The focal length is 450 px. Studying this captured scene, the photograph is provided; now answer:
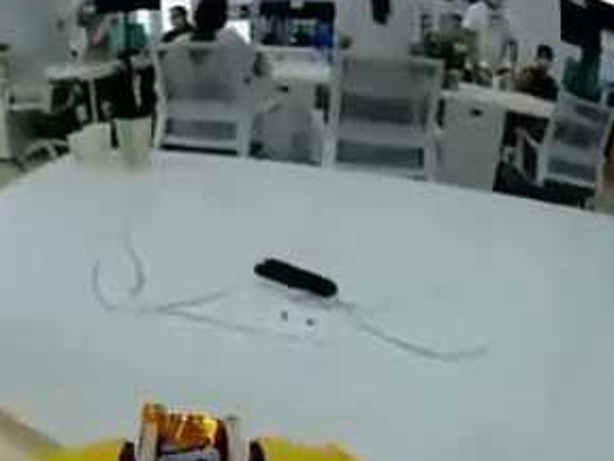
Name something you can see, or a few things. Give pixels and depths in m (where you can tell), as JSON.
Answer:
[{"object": "thin cable", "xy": [143, 289]}, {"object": "black remote", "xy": [295, 278], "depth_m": 0.586}, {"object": "small orange snack packet", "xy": [186, 434], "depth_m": 0.113}]

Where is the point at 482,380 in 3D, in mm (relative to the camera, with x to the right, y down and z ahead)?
(203, 161, 457)

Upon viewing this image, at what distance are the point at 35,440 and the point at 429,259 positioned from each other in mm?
589

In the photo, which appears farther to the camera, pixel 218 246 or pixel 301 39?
pixel 301 39

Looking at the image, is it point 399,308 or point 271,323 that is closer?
point 271,323

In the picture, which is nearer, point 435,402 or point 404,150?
point 435,402

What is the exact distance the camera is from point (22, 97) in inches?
121.69

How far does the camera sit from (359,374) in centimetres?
45.5

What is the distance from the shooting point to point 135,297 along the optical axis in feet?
1.74

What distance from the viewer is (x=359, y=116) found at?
1.83 m

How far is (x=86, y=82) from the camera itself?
128.76 inches

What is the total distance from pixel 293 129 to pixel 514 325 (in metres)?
2.21

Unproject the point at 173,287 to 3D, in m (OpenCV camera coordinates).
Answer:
(-0.171, 0.074, 0.563)

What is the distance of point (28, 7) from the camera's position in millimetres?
4555

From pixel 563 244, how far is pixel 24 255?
0.97 meters

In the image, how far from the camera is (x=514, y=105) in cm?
266.8

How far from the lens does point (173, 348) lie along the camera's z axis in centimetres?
45.9

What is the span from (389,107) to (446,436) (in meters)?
1.59
